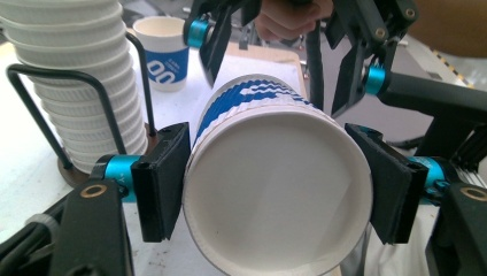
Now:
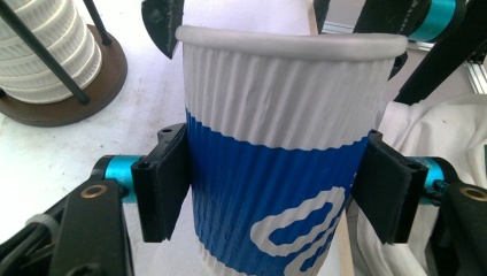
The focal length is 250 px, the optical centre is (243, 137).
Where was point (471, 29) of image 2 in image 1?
[439, 142]
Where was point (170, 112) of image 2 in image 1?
hidden
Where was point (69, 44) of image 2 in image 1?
[132, 134]
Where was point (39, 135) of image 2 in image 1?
hidden
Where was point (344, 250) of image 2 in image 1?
out of view
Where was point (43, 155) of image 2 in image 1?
hidden
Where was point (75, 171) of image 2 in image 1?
hidden
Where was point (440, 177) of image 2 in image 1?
on the gripper
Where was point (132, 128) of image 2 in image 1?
hidden
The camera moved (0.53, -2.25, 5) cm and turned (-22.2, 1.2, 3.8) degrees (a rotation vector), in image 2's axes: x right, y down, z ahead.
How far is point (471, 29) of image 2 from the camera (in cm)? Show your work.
Match in image 1: (439, 142)
Lens distortion: small
Without the rotation = (439, 142) rotated by (22.2, -1.2, -3.8) degrees = (443, 27)
Parallax in x = 443 - 471 = -28 px
Pixels from centre = 443 - 243 = 200 px
Depth = (focal length * move right - pixels from centre * move ahead) / parallax = (250 * 0.53 - 200 * 5) / (-28) = (132.5 - 1000) / (-28) = -867.5 / (-28) = 31.0 cm
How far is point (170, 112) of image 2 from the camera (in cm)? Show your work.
Match in image 1: hidden, so can't triangulate
Estimated depth: about 21.4 cm
